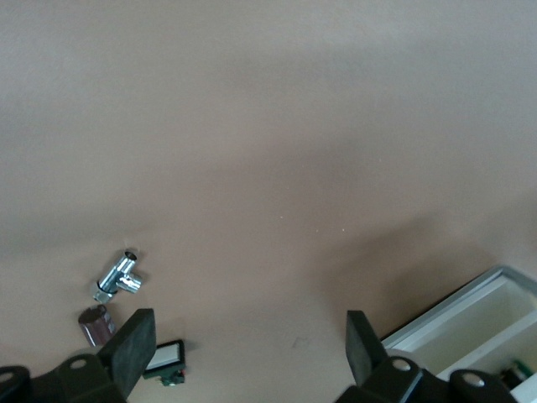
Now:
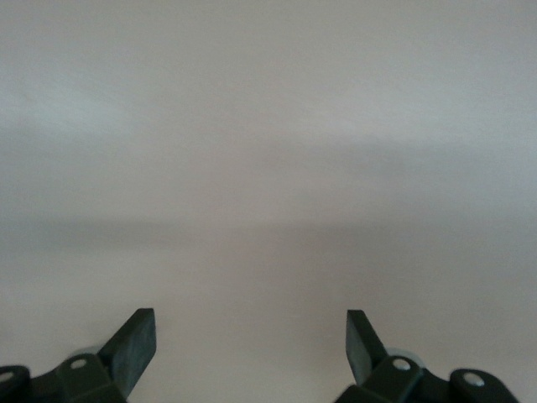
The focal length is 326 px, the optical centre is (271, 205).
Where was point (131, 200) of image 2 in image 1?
[84, 124]
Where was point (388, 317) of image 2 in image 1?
[375, 202]
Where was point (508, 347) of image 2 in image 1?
[489, 210]
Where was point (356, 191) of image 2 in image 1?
[325, 75]
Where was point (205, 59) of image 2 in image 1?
out of view
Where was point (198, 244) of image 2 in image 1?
[169, 160]
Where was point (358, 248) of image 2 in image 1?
[336, 137]
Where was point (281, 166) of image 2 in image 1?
[240, 58]
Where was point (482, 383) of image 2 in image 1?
on the gripper
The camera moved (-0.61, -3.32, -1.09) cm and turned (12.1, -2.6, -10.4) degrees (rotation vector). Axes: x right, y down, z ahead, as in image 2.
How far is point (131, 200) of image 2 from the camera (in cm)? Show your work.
Match in image 1: (84, 124)
Lens distortion: small
With the camera's turn undone = (84, 124) rotated by (-12.1, 2.6, 10.4) degrees = (120, 166)
Parallax in y = 166 - 200 = -34 px
Pixels from centre = 166 - 205 = -39 px
Depth = (focal length * move down - pixels from centre * move ahead) / parallax = (326 * (-3.32) - (-39) * (-1.09)) / (-34) = (-1082.32 - 42.51) / (-34) = -1124.83 / (-34) = 33.1 cm
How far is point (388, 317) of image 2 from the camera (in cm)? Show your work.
Match in image 1: (375, 202)
Lens distortion: small
With the camera's turn undone = (375, 202) rotated by (-12.1, 2.6, 10.4) degrees = (387, 293)
Parallax in y = 293 - 317 = -24 px
Pixels from centre = 293 - 205 = 88 px
Depth = (focal length * move down - pixels from centre * move ahead) / parallax = (326 * (-3.32) - 88 * (-1.09)) / (-24) = (-1082.32 - (-95.92)) / (-24) = -986.4 / (-24) = 41.1 cm
